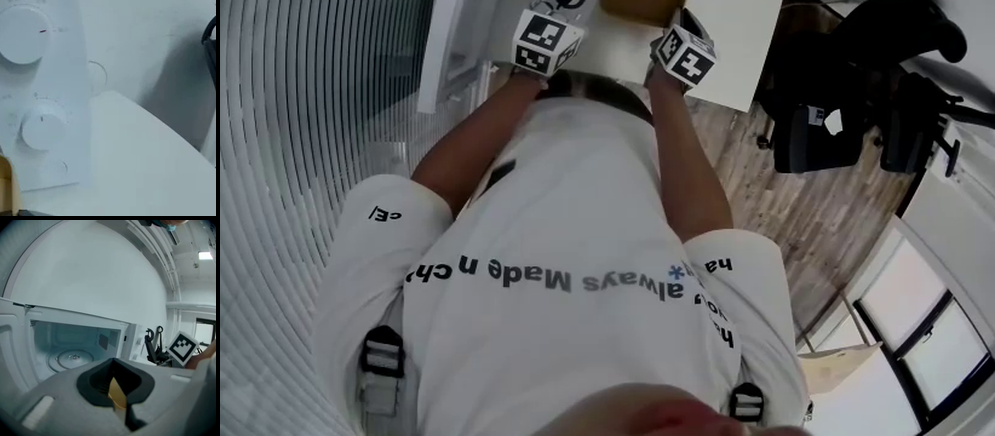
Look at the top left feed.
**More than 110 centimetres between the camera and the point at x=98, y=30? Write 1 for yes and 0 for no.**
0

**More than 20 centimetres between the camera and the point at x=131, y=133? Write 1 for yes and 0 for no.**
1

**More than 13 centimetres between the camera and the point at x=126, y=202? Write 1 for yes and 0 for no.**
1

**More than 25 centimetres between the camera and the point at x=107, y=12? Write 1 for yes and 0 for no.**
1

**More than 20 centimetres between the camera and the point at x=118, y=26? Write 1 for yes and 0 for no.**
1

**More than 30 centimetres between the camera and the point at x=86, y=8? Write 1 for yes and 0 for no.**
1

